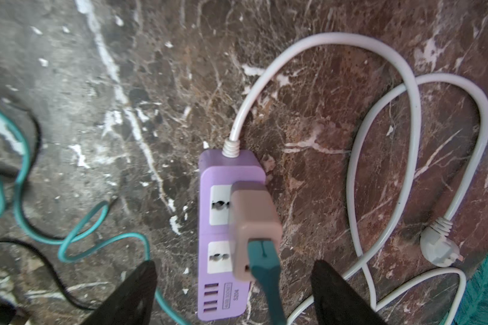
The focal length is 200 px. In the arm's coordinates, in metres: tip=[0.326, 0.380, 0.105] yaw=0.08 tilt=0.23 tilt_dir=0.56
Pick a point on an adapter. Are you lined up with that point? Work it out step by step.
Adapter: at (253, 219)
Where the gripper would land: (217, 198)
Gap right in the picture ~ 0.015 m
Gap up in the picture ~ 0.011 m (measured parallel to the ground, though from here the point appears below the landing spot)
Picture right, in the arm's axes = (cos(yaw), sin(yaw)) = (cos(0.08), sin(0.08)) = (0.997, 0.080)
Picture up, in the arm's axes = (-sin(yaw), cos(yaw)) = (-0.080, 0.997)
Move = gap right * picture right + gap up * picture up = 0.015 * (0.997, 0.080) + 0.011 * (-0.080, 0.997) = (0.014, 0.012) m
Target = tip + move = (0.326, 0.380) + (0.014, 0.012) = (0.340, 0.392) m
Length of the move = sqrt(0.014**2 + 0.012**2) = 0.018 m
Lined up (within 0.02 m)? 0.018 < 0.02, so yes
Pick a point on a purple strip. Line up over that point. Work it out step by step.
Purple strip: at (227, 172)
Where the gripper would land: (217, 198)
Gap right in the picture ~ 0.009 m
Gap up in the picture ~ 0.019 m
Picture right, in the arm's axes = (cos(yaw), sin(yaw)) = (cos(0.08), sin(0.08)) = (0.997, 0.080)
Picture up, in the arm's axes = (-sin(yaw), cos(yaw)) = (-0.080, 0.997)
Move = gap right * picture right + gap up * picture up = 0.009 * (0.997, 0.080) + 0.019 * (-0.080, 0.997) = (0.007, 0.020) m
Target = tip + move = (0.326, 0.380) + (0.007, 0.020) = (0.333, 0.400) m
Length of the move = sqrt(0.007**2 + 0.020**2) = 0.021 m
Already lined up (within 0.02 m)? 0.021 >= 0.02, so no
